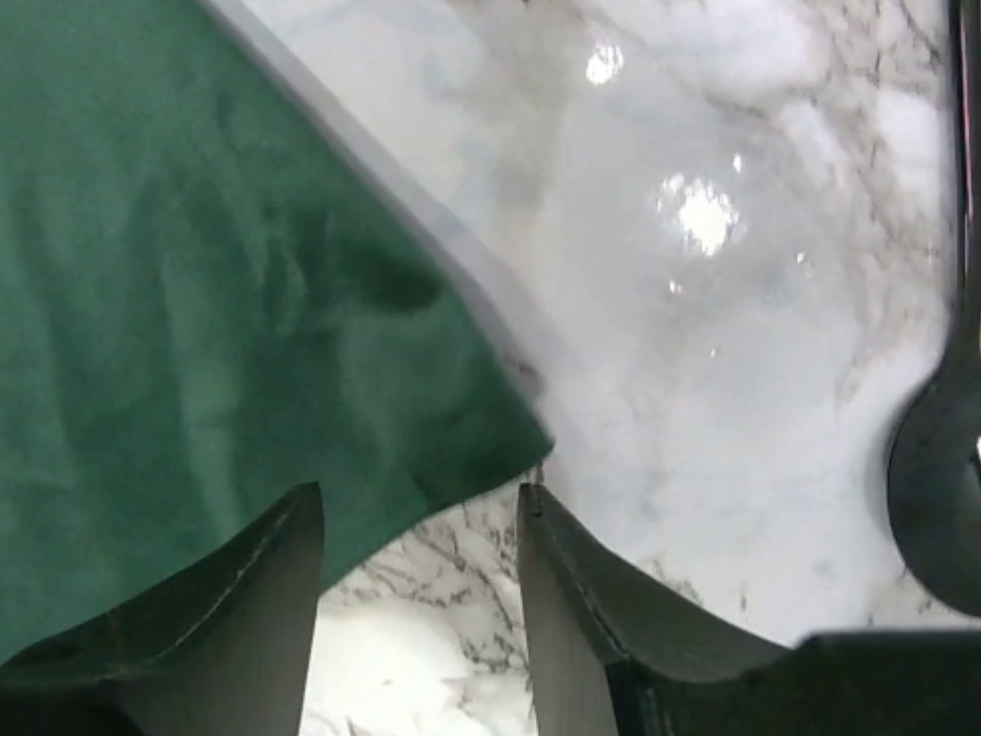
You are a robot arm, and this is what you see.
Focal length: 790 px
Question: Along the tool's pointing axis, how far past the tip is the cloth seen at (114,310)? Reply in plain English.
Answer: The gripper's remaining advance to be level with the cloth seen at (114,310) is 4.7 centimetres.

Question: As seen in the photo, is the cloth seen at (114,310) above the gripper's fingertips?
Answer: Yes.

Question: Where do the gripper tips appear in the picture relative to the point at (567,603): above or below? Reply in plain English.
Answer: In the picture, the gripper tips are above the point at (567,603).

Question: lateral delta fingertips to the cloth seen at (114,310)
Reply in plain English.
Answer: The horizontal offset in the image from the tool tip to the cloth seen at (114,310) is 6.8 centimetres to the left.

